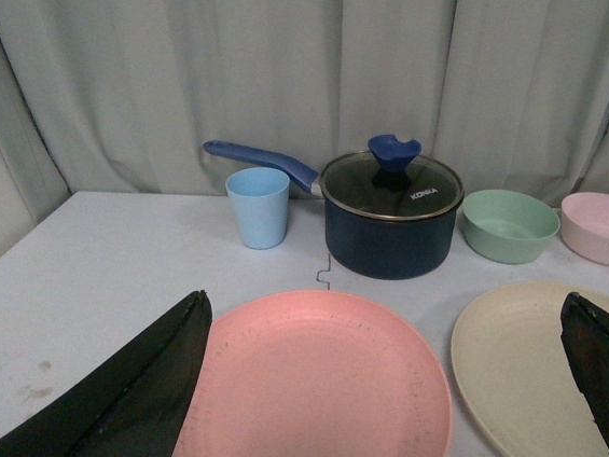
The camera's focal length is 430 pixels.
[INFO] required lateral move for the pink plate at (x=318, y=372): Left
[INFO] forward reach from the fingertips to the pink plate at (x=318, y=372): 0.182 meters
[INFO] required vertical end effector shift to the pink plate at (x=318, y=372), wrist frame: Down: 0.255 meters
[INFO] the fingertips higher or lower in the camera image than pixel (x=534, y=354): Higher
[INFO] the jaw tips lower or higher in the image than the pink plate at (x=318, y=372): Higher
